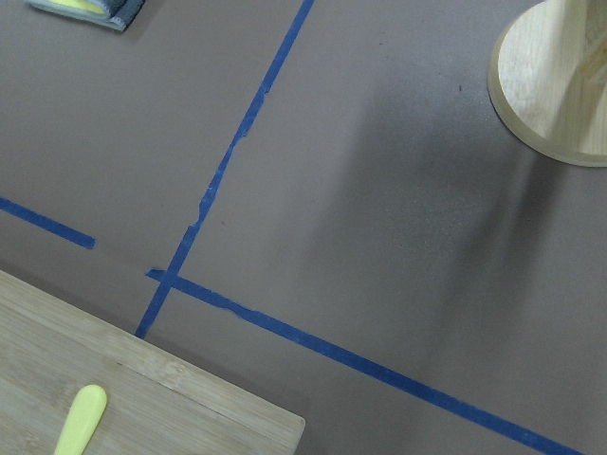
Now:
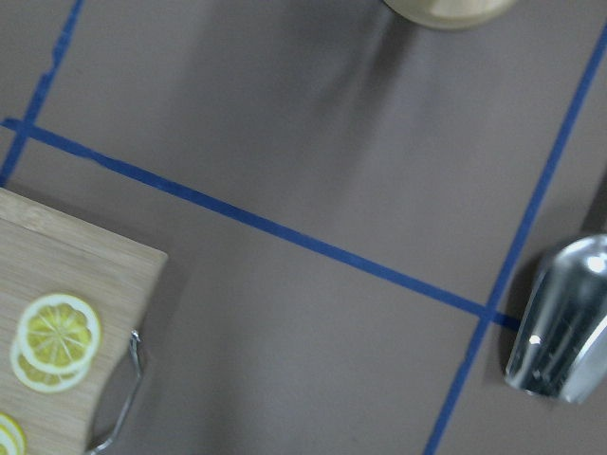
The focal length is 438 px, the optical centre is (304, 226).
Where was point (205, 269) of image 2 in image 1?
[346, 438]
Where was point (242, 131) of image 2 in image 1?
[384, 280]
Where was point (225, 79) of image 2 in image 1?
[365, 226]
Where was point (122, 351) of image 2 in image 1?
out of view
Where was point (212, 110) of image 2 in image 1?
[353, 258]
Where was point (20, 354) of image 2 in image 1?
out of view
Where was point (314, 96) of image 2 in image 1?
[461, 241]
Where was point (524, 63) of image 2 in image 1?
out of view
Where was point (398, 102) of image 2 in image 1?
[558, 246]
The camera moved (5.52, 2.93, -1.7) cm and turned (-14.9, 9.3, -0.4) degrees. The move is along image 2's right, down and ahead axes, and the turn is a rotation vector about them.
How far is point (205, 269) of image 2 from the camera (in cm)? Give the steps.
Match in image 1: (346, 438)
Lens distortion: small
Corrected for the turn = (346, 438) rotated by (14.9, -9.3, 0.4) degrees = (273, 310)
Parallax in x = 273 - 205 = 68 px
Pixels from centre = 273 - 304 = -31 px
Depth = (focal length * move right - pixels from centre * move ahead) / parallax = (438 * 5.52 - (-31) * (-1.7)) / 68 = (2417.76 - 52.7) / 68 = 2365.06 / 68 = 34.8 cm
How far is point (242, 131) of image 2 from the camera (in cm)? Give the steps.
Match in image 1: (384, 280)
Lens distortion: small
Corrected for the turn = (384, 280) rotated by (14.9, -9.3, 0.4) degrees = (312, 166)
Parallax in x = 312 - 242 = 70 px
Pixels from centre = 312 - 304 = 8 px
Depth = (focal length * move right - pixels from centre * move ahead) / parallax = (438 * 5.52 - 8 * (-1.7)) / 70 = (2417.76 - (-13.6)) / 70 = 2431.36 / 70 = 34.7 cm
